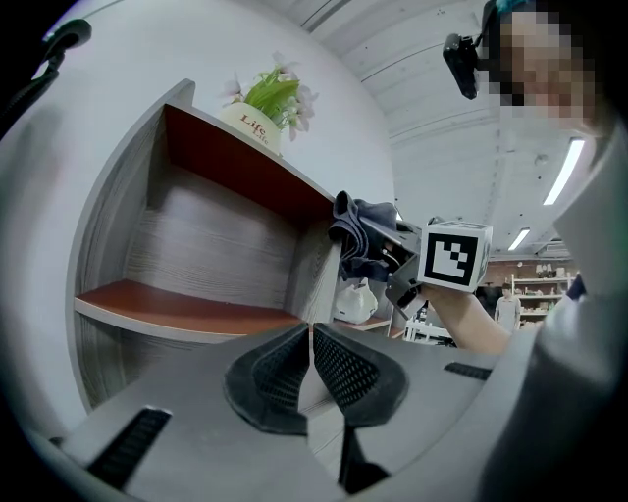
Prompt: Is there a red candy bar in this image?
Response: No

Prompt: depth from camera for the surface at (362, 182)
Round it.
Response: Around 0.58 meters

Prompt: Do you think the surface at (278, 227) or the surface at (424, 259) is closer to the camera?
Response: The surface at (424, 259)

